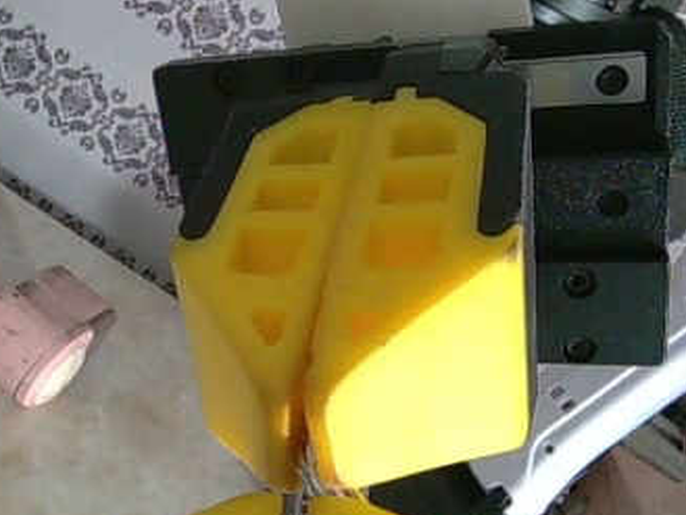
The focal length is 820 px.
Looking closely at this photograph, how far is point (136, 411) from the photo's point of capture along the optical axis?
0.573 metres

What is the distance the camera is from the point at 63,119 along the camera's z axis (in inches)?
28.94

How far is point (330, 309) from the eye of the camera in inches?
4.15

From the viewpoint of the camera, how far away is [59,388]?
0.518 metres

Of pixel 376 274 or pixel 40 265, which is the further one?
pixel 40 265

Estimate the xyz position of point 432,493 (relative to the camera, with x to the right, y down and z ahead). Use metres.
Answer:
(0.051, 0.136, 0.484)

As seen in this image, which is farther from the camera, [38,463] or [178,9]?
[178,9]

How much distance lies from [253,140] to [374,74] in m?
0.032

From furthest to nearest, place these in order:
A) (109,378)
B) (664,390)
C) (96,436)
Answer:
(109,378) → (96,436) → (664,390)

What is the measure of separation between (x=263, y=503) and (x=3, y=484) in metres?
0.416

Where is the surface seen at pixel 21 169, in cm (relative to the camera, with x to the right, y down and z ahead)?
(-30.3, -8.3, 75.4)

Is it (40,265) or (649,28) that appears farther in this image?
(40,265)

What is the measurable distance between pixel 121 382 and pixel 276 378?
0.514 meters

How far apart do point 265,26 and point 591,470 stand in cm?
58.1

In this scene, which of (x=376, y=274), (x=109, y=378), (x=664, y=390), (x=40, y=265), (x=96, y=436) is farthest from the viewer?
(x=40, y=265)

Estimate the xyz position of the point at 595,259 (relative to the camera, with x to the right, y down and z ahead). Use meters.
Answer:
(0.049, 0.000, 0.165)

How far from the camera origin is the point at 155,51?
28.06 inches

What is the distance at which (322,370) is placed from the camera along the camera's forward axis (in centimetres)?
9.9

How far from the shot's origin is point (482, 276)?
10.6 centimetres

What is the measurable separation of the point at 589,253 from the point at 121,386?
474mm

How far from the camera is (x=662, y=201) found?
16.0 centimetres

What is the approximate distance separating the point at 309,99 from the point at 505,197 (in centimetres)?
4.7

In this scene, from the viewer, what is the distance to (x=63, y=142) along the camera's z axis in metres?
0.744
